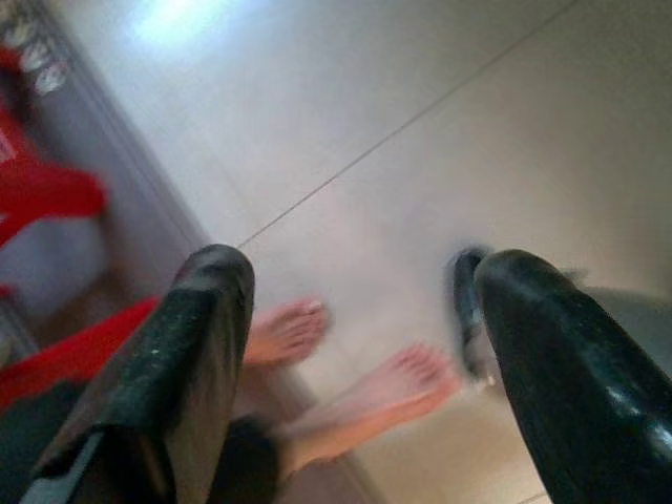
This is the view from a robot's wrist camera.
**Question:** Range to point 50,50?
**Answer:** 68.6 cm

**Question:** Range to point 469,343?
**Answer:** 61.9 cm

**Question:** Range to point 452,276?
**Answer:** 61.3 cm

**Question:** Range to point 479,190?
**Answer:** 59.3 cm

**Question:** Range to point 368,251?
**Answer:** 62.9 cm

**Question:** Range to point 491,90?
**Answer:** 57.9 cm

